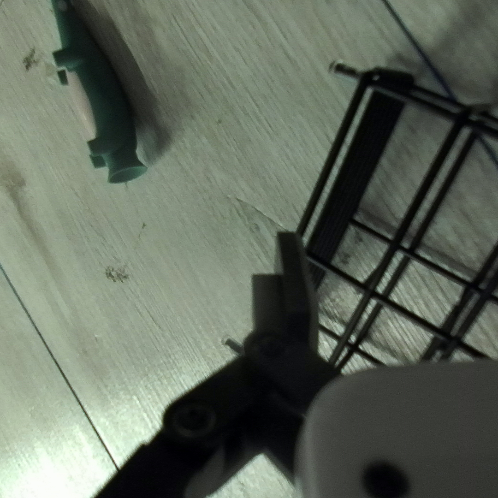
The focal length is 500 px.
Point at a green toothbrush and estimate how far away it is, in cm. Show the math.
Location: (85, 68)
Edge pixels: (73, 97), (118, 79)
Span in pixels = √((118 - 73)² + (97 - 79)²) = 48 px
Real span ≈ 2.4 cm
Depth = focal length × real span / span in pixels = 500 × 2.4 / 48 = 25.0 cm
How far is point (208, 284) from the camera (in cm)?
27.0
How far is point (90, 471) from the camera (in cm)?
36.9
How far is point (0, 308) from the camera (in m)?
0.373
